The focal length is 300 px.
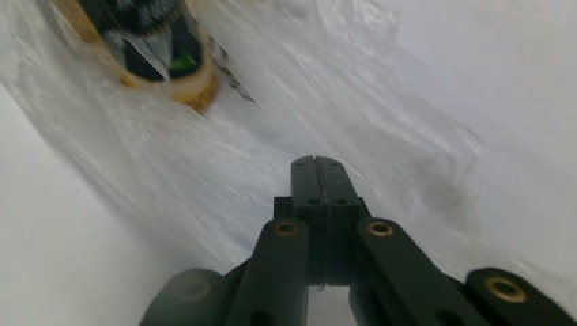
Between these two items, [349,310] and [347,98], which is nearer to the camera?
[349,310]

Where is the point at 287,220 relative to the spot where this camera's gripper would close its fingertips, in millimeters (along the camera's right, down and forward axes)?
(-9, 6, -36)

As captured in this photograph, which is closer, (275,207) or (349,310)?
(275,207)

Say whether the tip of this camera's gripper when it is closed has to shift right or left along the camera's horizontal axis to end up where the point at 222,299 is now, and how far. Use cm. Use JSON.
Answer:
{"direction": "left", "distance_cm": 2.1}

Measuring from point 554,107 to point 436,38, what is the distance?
8.8cm

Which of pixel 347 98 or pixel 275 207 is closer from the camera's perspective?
pixel 275 207

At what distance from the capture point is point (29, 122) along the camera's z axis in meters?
0.189

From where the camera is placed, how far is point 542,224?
0.157 m

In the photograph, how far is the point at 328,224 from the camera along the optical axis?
0.270 ft

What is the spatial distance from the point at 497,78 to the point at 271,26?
15.9cm

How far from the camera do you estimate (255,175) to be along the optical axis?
172 mm

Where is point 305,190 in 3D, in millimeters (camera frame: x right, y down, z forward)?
(6, 8, 90)

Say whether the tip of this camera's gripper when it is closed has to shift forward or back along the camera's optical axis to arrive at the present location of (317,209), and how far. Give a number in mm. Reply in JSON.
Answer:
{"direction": "back", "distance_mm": 30}

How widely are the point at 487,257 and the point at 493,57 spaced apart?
5.63 inches

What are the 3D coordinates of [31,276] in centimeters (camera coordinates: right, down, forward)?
(-13.1, 5.8, 15.0)

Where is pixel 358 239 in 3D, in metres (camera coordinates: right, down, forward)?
(0.017, 0.018, 0.071)

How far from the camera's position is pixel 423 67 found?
205 millimetres

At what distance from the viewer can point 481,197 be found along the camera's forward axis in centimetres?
16.4

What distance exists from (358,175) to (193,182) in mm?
96

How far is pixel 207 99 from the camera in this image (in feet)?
0.607

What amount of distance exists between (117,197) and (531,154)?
0.245 m

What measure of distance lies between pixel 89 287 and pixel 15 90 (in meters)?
0.147

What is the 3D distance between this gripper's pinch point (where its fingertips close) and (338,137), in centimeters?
7.8

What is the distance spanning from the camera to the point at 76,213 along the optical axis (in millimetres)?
165

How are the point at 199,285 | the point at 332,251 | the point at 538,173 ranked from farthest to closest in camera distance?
the point at 538,173 > the point at 332,251 > the point at 199,285

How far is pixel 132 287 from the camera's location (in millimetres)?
148

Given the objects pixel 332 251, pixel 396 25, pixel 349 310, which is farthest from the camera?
pixel 396 25
